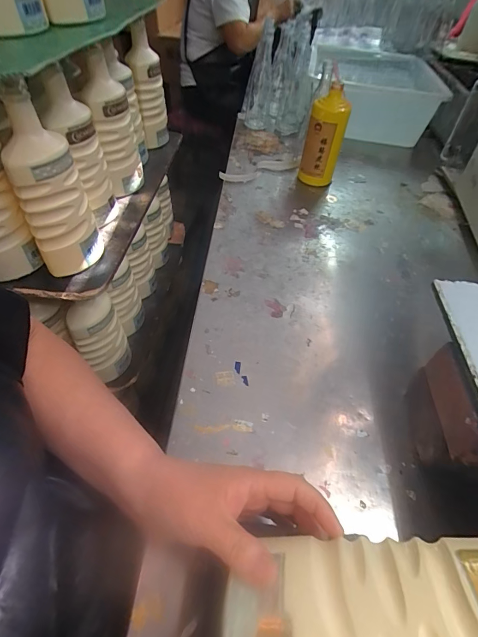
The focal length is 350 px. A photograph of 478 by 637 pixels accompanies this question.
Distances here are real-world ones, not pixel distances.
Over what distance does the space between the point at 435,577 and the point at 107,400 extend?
279mm

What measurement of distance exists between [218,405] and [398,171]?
0.775 m

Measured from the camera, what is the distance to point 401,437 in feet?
1.394

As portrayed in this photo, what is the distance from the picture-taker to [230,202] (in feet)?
2.342

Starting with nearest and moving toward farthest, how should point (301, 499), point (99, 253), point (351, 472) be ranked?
point (301, 499) < point (351, 472) < point (99, 253)

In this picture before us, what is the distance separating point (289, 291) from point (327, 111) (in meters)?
0.358

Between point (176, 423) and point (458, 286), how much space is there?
0.383 meters

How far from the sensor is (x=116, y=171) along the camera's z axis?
2.037ft

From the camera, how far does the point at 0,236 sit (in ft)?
1.516

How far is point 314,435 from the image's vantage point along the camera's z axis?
415 mm

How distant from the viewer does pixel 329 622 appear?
198 mm

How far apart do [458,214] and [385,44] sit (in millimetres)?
446

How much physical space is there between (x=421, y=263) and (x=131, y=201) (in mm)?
556

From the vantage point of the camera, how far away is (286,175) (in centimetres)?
81.8

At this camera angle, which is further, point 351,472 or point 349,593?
point 351,472

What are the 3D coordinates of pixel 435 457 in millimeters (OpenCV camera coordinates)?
(212, 150, 380)

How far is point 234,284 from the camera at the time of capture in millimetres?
571

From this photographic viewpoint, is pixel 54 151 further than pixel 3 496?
Yes

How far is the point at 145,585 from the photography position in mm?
302

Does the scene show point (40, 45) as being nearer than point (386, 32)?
Yes

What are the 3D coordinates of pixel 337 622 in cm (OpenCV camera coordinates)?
(5.5, 17.0, 19.7)

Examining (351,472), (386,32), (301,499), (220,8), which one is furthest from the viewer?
(220,8)

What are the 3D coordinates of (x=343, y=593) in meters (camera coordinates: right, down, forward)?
(0.062, 0.162, 0.206)
